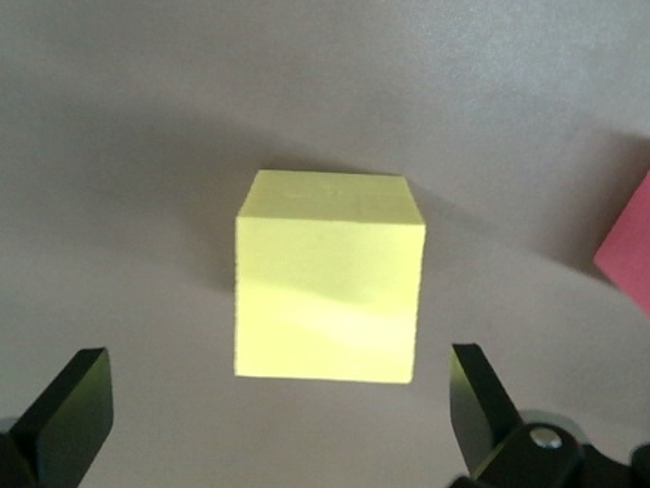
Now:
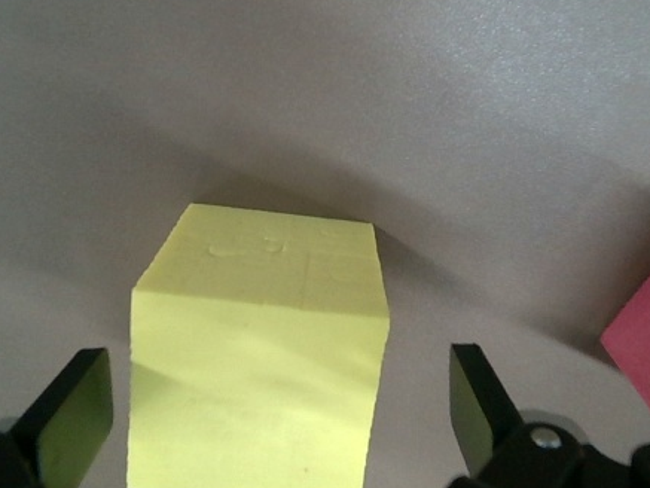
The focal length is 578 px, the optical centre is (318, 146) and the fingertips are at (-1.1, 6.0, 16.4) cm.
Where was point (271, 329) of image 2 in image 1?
[339, 238]
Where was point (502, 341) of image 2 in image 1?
[513, 266]
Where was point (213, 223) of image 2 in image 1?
[282, 180]
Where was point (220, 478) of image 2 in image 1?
[305, 358]
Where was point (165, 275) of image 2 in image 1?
[257, 208]
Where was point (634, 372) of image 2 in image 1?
[618, 275]
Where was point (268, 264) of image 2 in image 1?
[329, 201]
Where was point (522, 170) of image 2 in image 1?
[518, 125]
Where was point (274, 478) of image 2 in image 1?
[345, 355]
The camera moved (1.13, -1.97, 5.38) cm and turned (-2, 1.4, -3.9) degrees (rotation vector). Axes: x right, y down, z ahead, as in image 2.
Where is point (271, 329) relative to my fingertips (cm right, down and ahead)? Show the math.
Same point in image 1: (339, 238)
Lens distortion: small
Corrected for the turn = (339, 238) rotated by (2, -1.4, 3.9) degrees = (319, 218)
Disparity in y = 218 - 329 = -111 px
Pixels from centre = 218 - 146 = 72 px
Depth = (focal length * move down - pixels from centre * move ahead) / disparity = (578 * (-1.97) - 72 * 5.38) / (-111) = (-1138.66 - 387.36) / (-111) = -1526.02 / (-111) = 13.7 cm
Right of the camera = (x - centre x) * depth / focal length = (271 - 318) * 13.7 / 578 = -1.1 cm
Down from the camera = (y - centre y) * depth / focal length = (329 - 146) * 13.7 / 578 = 4.3 cm
From the fingertips = (right, down, depth) - fingertips = (-1.1, 4.3, 13.7) - (-1.1, 6.0, 16.4) = (0.0, -1.7, -2.7) cm
Is that point where the fingertips would close? no
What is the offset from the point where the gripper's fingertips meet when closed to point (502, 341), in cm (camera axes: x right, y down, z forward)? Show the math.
Same point in image 1: (513, 266)
Lens distortion: small
Corrected for the turn = (513, 266) rotated by (2, -1.4, 3.9) degrees = (488, 257)
Disparity in y = 257 - 341 = -84 px
Pixels from centre = 257 - 146 = 111 px
Depth = (focal length * move down - pixels from centre * move ahead) / disparity = (578 * (-1.97) - 111 * 5.38) / (-84) = (-1138.66 - 597.18) / (-84) = -1735.84 / (-84) = 20.7 cm
Right of the camera = (x - centre x) * depth / focal length = (502 - 318) * 20.7 / 578 = 6.6 cm
Down from the camera = (y - centre y) * depth / focal length = (341 - 146) * 20.7 / 578 = 7.0 cm
From the fingertips = (right, down, depth) - fingertips = (6.6, 7.0, 20.7) - (-1.1, 6.0, 16.4) = (7.7, 1.0, 4.3) cm
Is that point where the fingertips would close? no
